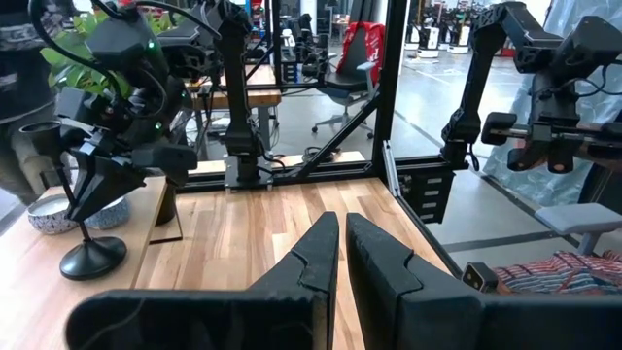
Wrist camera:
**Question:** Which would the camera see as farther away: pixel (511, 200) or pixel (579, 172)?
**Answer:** pixel (511, 200)

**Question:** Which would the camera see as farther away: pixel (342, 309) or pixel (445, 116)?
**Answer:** pixel (445, 116)

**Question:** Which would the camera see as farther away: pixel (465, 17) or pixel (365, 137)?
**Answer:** pixel (465, 17)

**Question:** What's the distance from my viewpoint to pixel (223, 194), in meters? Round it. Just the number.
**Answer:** 0.8

